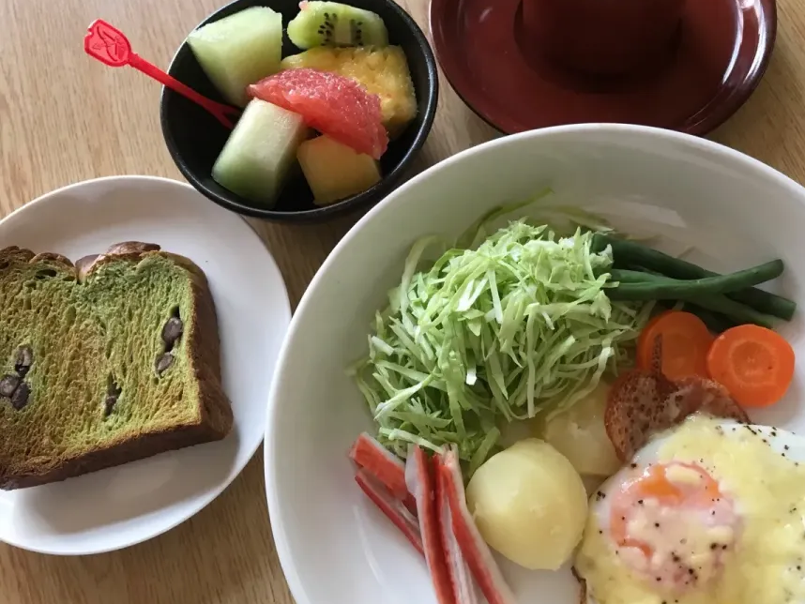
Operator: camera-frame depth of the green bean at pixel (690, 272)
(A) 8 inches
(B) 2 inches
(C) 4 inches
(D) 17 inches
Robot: (D) 17 inches
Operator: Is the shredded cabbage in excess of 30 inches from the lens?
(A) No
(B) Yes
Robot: (A) No
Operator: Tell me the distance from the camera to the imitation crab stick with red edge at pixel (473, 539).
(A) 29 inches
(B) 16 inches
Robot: (B) 16 inches
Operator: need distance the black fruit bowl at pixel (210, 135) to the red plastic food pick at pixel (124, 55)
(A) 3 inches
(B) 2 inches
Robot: (B) 2 inches
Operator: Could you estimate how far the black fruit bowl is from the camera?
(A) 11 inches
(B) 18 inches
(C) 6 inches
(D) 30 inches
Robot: (B) 18 inches
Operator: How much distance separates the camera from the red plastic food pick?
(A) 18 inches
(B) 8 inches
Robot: (A) 18 inches
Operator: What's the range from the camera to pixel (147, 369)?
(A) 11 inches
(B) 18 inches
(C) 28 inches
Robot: (B) 18 inches
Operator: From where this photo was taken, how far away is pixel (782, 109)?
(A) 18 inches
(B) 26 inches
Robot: (A) 18 inches
